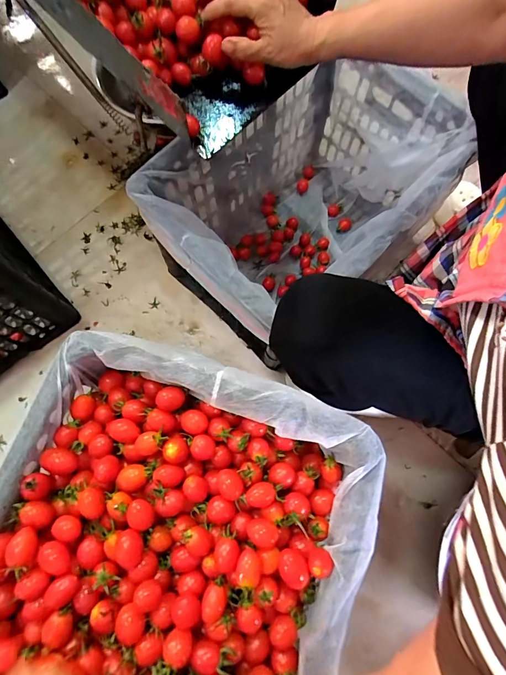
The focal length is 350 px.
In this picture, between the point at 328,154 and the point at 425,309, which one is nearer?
the point at 425,309

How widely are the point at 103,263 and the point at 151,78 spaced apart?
19.27 inches

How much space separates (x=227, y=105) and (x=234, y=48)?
0.057m

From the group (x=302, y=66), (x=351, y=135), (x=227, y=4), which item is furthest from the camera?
(x=351, y=135)

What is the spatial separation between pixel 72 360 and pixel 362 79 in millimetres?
658

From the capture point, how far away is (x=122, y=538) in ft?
1.052

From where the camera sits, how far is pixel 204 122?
431 mm

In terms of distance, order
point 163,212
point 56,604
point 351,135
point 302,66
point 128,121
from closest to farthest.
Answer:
point 56,604 → point 302,66 → point 163,212 → point 351,135 → point 128,121

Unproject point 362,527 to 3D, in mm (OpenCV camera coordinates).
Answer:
(99, 173, 321)

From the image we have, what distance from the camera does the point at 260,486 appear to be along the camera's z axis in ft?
1.134

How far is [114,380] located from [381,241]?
1.296ft

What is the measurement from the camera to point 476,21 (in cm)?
32.3

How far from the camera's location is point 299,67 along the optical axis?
0.428 m

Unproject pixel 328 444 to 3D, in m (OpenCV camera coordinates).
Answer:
(0.073, 0.104, 0.342)

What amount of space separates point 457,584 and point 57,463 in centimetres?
34.8

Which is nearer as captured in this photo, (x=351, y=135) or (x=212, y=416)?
(x=212, y=416)

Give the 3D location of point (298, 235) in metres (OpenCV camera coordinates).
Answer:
(0.096, -0.218, 0.757)

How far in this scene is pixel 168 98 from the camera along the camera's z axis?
1.119 ft

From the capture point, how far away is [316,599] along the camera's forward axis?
33.1 cm

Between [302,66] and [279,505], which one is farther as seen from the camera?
[302,66]

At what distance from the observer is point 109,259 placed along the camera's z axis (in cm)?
76.8

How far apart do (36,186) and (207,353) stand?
0.559 m

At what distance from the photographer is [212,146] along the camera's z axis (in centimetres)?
44.2
